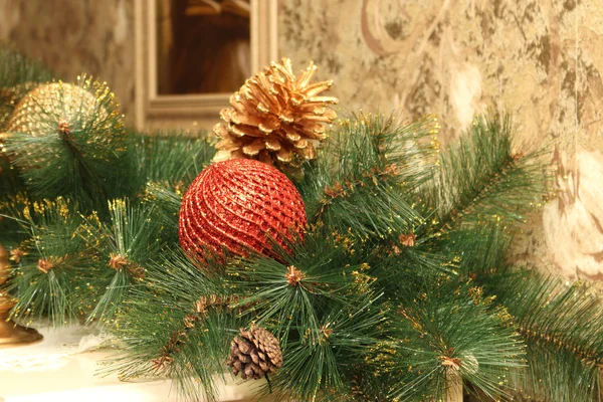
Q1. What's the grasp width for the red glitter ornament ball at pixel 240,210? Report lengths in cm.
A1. Looks like 7.6cm.

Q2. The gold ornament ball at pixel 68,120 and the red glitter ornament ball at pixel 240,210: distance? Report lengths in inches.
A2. I get 6.5in.

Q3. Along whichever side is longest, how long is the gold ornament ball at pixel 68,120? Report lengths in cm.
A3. It's 8.2cm long.

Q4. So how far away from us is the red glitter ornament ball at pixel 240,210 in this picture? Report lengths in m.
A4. The depth is 0.711m.

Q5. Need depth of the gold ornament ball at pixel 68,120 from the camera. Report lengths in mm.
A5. Around 803mm.

